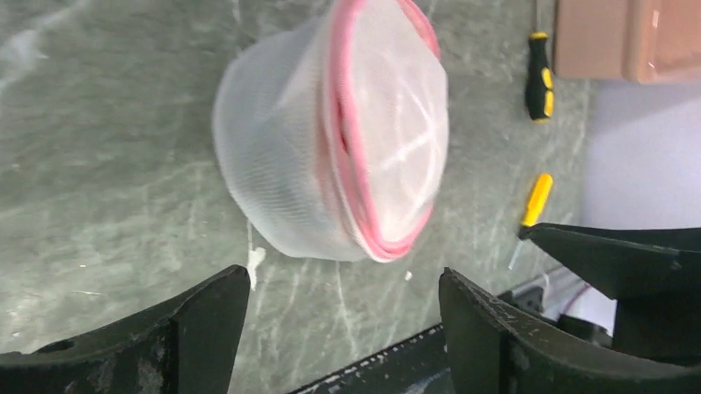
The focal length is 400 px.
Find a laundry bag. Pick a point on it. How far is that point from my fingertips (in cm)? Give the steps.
Where the fingertips would meet: pixel (342, 274), depth ≈ 14.9 cm
Laundry bag: pixel (331, 112), depth ≈ 18.7 cm
Forward = object depth - fingertip depth = 18.7 - 14.9 = 3.8 cm
Right of the fingertips ≈ -0.7 cm
Down from the fingertips ≈ -7.0 cm
Straight-line distance = sqrt(forward^2 + right^2 + down^2) = sqrt(3.8^2 + (-0.7)^2 + (-7.0)^2) = 8.0 cm
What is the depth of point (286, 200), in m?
0.217
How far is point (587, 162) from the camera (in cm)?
66.5
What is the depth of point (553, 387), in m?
0.062
